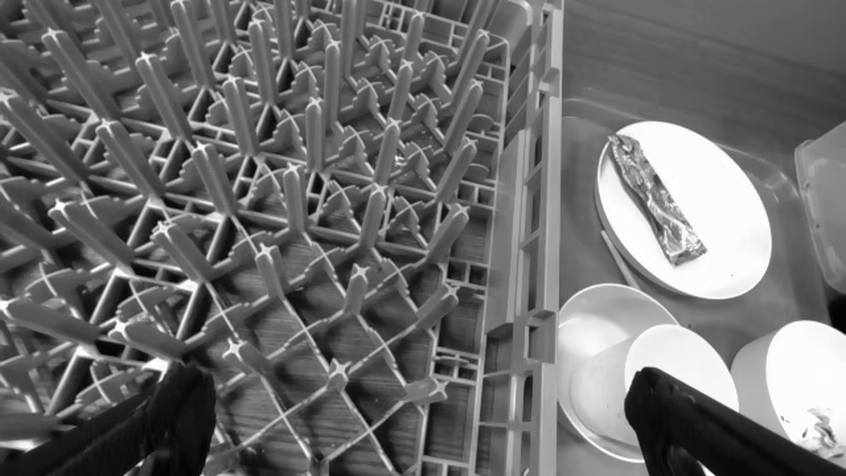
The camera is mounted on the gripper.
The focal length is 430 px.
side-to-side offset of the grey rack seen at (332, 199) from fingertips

6.8 centimetres left

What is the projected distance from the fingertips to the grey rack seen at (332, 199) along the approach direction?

22.8 centimetres

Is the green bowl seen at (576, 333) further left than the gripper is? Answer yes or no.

no

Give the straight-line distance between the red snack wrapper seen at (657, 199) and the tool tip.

38.0 centimetres

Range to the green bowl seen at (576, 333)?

34.4 centimetres

